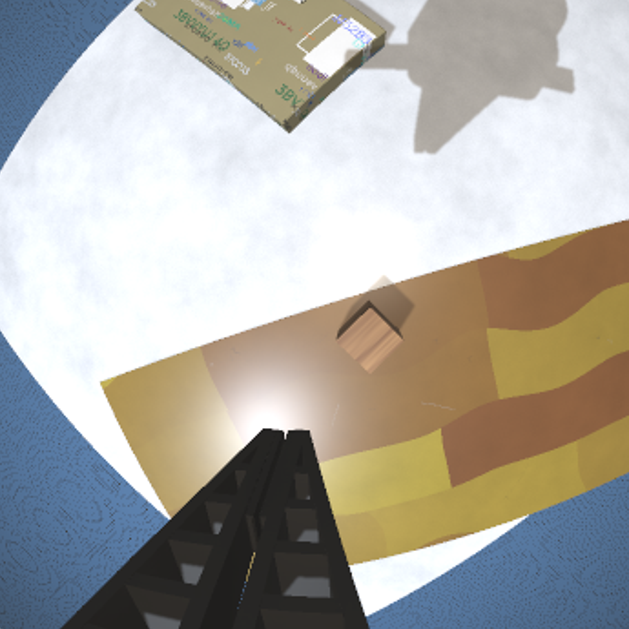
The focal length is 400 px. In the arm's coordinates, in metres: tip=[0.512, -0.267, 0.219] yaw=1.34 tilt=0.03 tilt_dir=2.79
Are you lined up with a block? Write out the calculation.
Block: at (369, 338)
Going straight down, the gripper lands at: (331, 317)
Error right in the picture ≈ 0.025 m
Error up in the picture ≈ -0.006 m
Picture right, in the arm's axes = (cos(yaw), sin(yaw)) = (cos(1.34), sin(1.34)) = (0.229, 0.973)
Picture up, in the arm's axes = (-sin(yaw), cos(yaw)) = (-0.973, 0.229)
Move = error right × picture right + error up × picture up = 0.025 × (0.229, 0.973) + (-0.006) × (-0.973, 0.229) = (0.012, 0.023) m
New position = tip + move = (0.512, -0.267) + (0.012, 0.023) = (0.524, -0.244) m
Length of the move = √(0.012² + 0.023²) = 0.026 m
Lined up (within 0.02 m)? 0.026 ≥ 0.02, so no
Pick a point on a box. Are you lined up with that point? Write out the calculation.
Box: at (261, 26)
Going straight down, the gripper lands at: (331, 317)
Error right in the picture ≈ -0.045 m
Error up in the picture ≈ 0.196 m
Picture right, in the arm's axes = (cos(yaw), sin(yaw)) = (cos(1.34), sin(1.34)) = (0.229, 0.973)
Picture up, in the arm's axes = (-sin(yaw), cos(yaw)) = (-0.973, 0.229)
Move = error right × picture right + error up × picture up = -0.045 × (0.229, 0.973) + 0.196 × (-0.973, 0.229) = (-0.201, 0.001) m
New position = tip + move = (0.512, -0.267) + (-0.201, 0.001) = (0.311, -0.266) m
Length of the move = √((-0.201)² + 0.001²) = 0.201 m
Lined up (within 0.02 m)? 0.201 ≥ 0.02, so no
